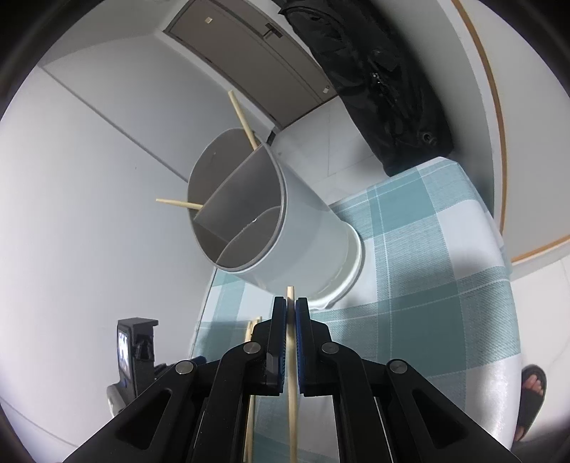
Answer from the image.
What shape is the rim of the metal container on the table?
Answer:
Round
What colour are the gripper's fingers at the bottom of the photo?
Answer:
Black
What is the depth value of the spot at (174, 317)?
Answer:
around 1.010 m
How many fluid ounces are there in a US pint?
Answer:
There are 16 US fluid ounces in a US pint.
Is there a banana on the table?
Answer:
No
